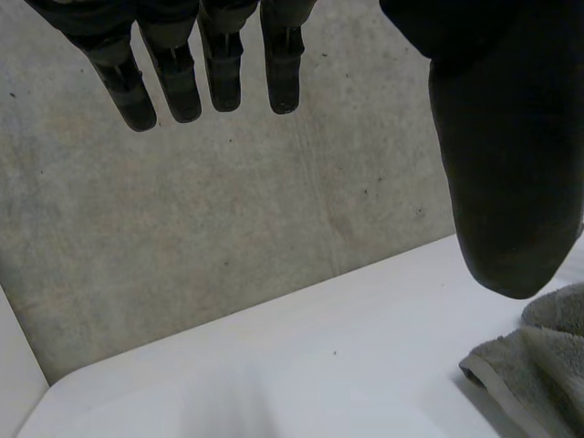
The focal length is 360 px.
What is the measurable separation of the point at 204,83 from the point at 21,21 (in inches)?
10.99

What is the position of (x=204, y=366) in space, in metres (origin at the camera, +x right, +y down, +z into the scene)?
(-0.134, 0.220, 0.543)

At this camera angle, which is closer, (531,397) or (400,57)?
(531,397)

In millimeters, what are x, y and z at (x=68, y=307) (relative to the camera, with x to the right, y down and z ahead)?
(-395, 150, 627)

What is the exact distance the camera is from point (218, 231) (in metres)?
0.671

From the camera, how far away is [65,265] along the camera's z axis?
0.615 metres

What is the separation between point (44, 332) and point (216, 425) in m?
0.406

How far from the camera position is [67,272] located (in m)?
0.617

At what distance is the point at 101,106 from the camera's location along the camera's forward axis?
588 mm

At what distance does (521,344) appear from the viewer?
14.15 inches

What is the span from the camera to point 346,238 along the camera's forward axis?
73.9 cm

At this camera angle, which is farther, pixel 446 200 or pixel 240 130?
pixel 446 200

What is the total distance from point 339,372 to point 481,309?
0.223 meters

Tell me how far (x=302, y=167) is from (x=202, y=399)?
0.429m

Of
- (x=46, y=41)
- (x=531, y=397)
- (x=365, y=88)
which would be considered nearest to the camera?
(x=531, y=397)

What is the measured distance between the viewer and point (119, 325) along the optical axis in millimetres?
653

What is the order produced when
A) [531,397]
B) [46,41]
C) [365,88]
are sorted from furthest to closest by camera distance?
[365,88], [46,41], [531,397]

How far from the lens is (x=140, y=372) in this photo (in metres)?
0.575

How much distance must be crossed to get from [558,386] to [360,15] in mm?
653

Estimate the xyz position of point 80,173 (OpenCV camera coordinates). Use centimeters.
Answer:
(-35.6, -8.1, 59.7)

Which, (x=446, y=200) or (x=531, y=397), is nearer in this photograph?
(x=531, y=397)

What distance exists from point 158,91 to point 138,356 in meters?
0.464

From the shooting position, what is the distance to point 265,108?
0.656 metres
